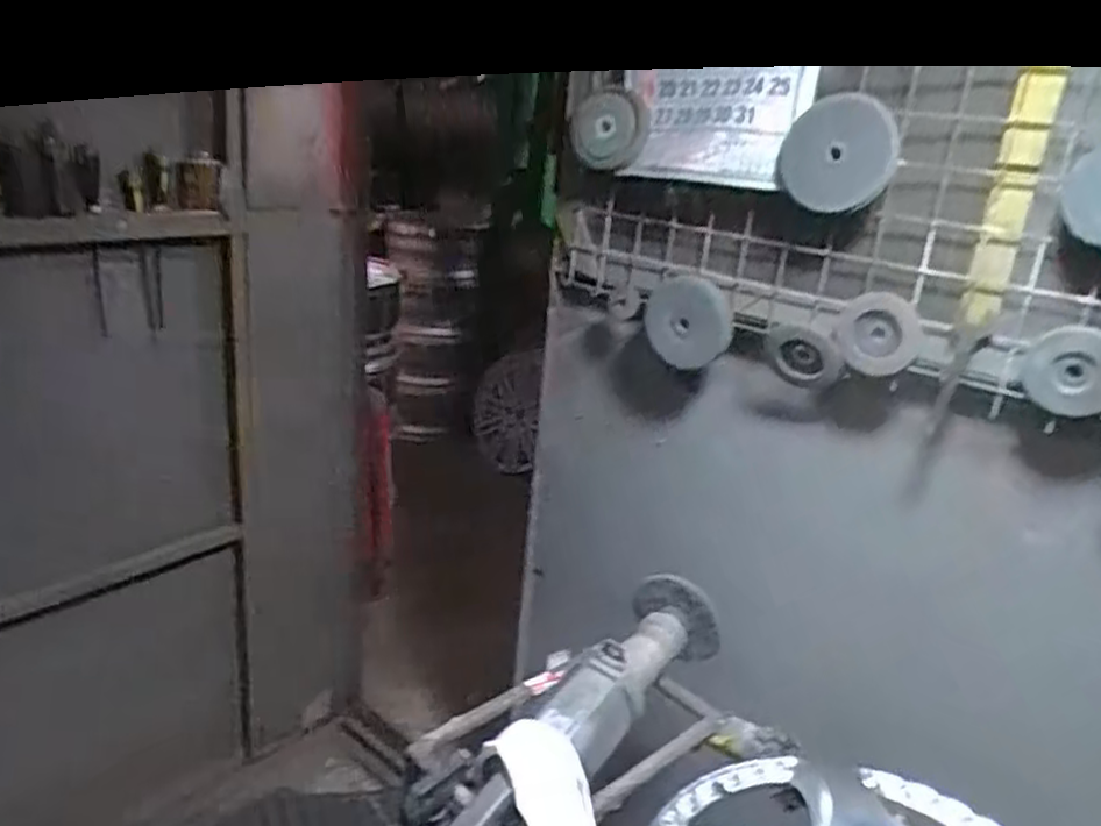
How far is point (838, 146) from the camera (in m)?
0.967
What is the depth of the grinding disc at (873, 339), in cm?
99.9
